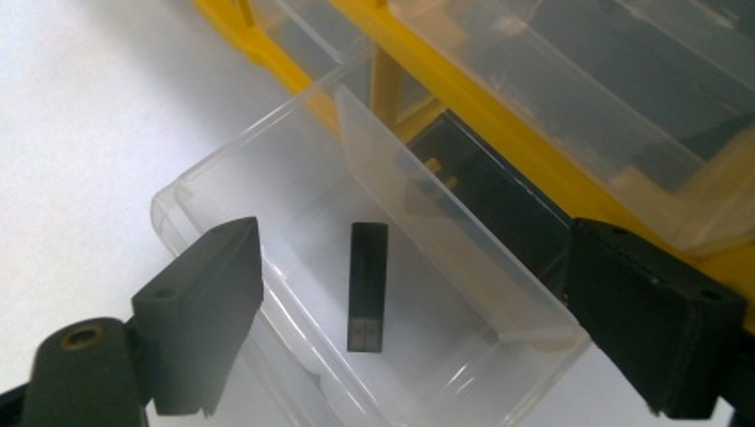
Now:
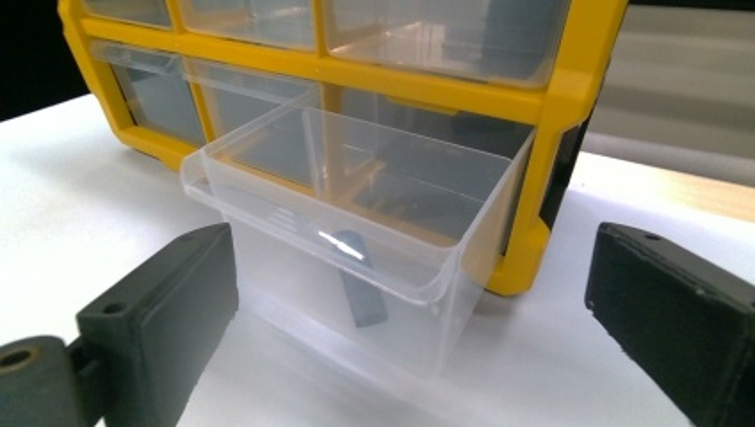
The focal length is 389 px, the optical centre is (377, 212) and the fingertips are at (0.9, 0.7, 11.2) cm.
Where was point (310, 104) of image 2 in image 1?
[353, 74]
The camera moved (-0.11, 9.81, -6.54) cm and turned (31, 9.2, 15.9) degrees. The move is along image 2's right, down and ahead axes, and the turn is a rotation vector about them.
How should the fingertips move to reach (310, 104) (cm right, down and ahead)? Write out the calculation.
Same point in image 1: (353, 74)
Lens distortion: small
Corrected for the turn = (353, 74) rotated by (-31, -9.2, -15.9) degrees = (283, 309)
Shift in y = 309 - 104 = 205 px
Pixels from centre = 309 - 212 = 97 px
Depth = (focal length · move down - pixels from centre · move ahead) / shift = (389 · 9.81 - 97 · (-6.54)) / 205 = (3816.09 - (-634.38)) / 205 = 4450.47 / 205 = 21.7 cm
Right of the camera = (x - centre x) · depth / focal length = (310 - 377) · 21.7 / 389 = -3.7 cm
Down from the camera = (y - centre y) · depth / focal length = (104 - 212) · 21.7 / 389 = -6.0 cm
Offset = (right, down, depth) - fingertips = (-3.7, -6.0, 21.7) - (0.9, 0.7, 11.2) = (-4.6, -6.7, 10.5) cm
If I closed now, would that point be between the fingertips? no
